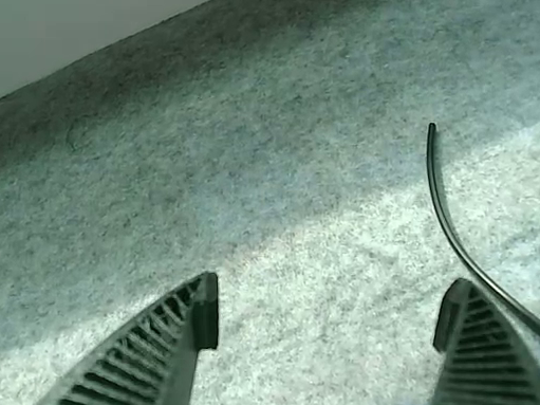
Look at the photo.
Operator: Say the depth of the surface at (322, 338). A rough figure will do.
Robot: Somewhere near 7 in.
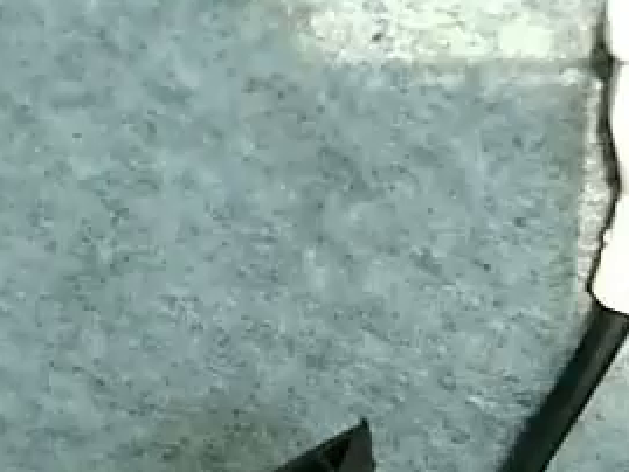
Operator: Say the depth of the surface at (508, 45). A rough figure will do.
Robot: Somewhere near 5 in.
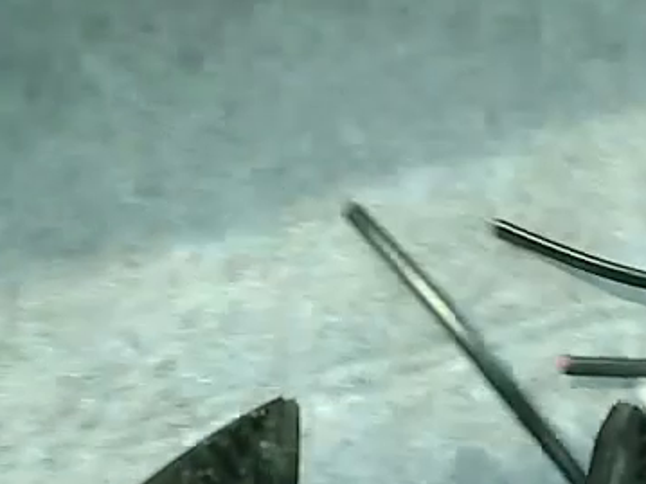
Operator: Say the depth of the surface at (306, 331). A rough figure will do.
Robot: Somewhere near 9 in.
